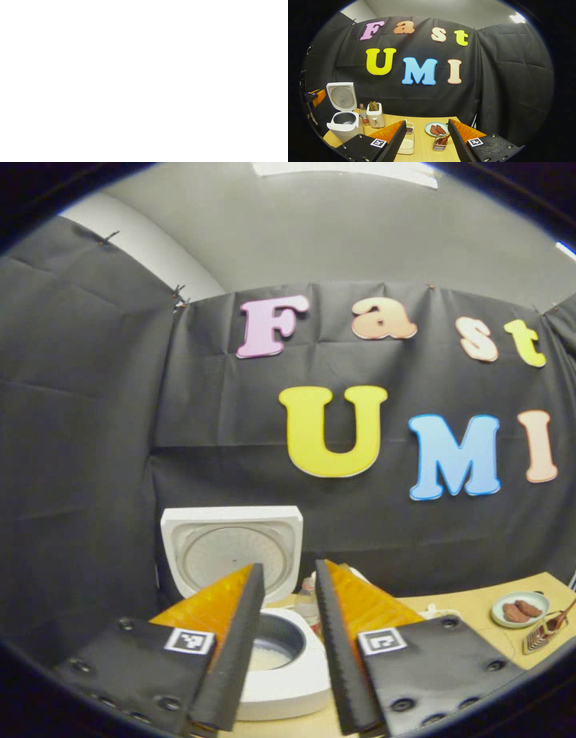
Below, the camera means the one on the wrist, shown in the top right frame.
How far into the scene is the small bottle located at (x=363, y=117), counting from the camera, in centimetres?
42.1 cm

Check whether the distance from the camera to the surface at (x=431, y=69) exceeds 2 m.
no

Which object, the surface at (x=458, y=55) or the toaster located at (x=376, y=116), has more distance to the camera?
the surface at (x=458, y=55)

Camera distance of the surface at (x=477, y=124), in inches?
32.1 in

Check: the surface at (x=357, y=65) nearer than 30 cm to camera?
no

